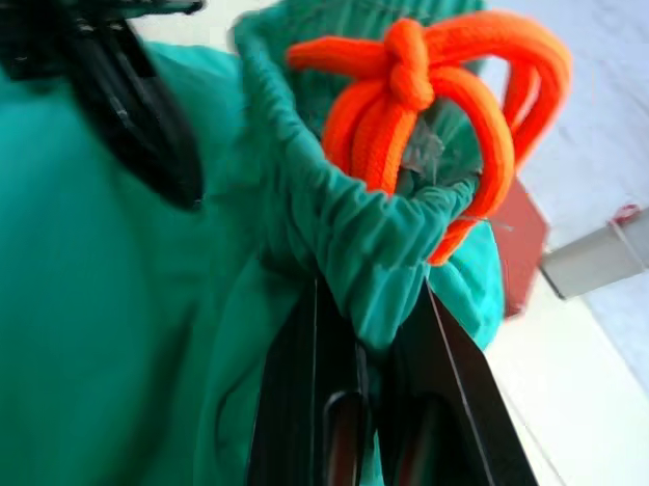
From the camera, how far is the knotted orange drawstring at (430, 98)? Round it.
3 inches
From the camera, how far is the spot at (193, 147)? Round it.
7 inches
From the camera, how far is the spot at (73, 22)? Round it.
6 inches
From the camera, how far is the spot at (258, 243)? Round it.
4 inches
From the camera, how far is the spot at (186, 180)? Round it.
6 inches
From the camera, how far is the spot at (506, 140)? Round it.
3 inches
